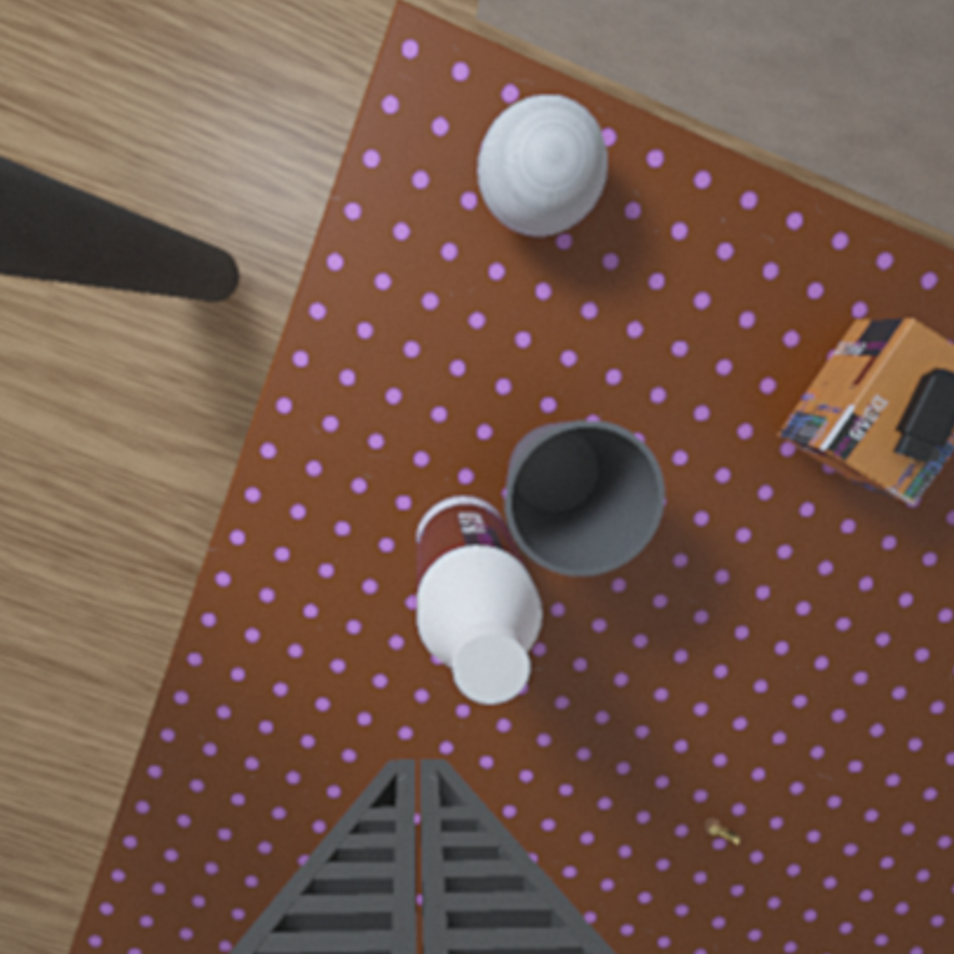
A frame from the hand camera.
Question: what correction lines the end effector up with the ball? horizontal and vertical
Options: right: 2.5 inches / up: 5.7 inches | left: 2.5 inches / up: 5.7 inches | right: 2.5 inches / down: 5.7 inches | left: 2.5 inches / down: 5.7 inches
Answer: right: 2.5 inches / up: 5.7 inches

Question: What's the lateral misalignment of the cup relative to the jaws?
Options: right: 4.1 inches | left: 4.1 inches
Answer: right: 4.1 inches

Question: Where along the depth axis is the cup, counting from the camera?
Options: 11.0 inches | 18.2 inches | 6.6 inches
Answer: 18.2 inches

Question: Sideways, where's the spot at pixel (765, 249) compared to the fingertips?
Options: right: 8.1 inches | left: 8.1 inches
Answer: right: 8.1 inches

